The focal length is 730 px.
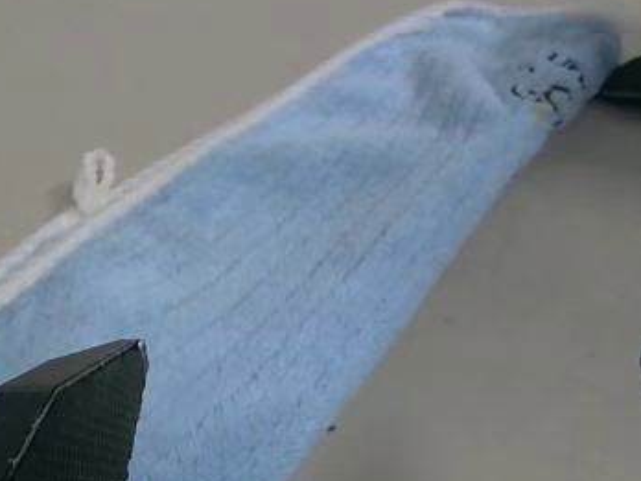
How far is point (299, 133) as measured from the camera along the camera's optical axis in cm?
27.1

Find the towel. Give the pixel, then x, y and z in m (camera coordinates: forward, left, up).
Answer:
[295,301], at (0.211, 0.007, -0.018)

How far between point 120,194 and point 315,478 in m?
0.122

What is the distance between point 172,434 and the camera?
171mm

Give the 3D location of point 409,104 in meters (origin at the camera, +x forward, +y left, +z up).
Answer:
(0.292, -0.035, 0.053)

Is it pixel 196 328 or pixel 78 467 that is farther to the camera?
pixel 196 328

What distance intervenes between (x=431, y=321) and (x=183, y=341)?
0.072m

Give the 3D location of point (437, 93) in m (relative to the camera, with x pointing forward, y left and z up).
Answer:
(0.295, -0.047, 0.058)

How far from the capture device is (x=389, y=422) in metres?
0.183

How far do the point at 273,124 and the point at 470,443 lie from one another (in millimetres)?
147

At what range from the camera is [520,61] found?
310 mm

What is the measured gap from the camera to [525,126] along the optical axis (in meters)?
0.283

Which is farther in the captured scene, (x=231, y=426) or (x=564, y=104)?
(x=564, y=104)

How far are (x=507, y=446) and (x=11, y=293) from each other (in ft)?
0.462

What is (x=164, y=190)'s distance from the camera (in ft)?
0.800

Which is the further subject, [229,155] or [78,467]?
[229,155]

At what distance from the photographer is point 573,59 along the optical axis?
306 millimetres

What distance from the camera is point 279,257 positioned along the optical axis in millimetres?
224
